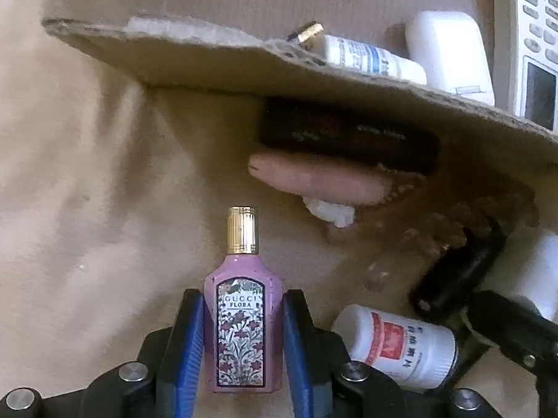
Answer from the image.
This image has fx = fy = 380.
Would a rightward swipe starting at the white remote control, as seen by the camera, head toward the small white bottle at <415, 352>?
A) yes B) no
B) no
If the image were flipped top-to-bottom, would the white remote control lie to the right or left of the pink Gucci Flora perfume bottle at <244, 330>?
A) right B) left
A) right
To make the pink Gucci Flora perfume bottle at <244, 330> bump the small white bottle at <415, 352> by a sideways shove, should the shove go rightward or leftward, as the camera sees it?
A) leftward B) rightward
B) rightward
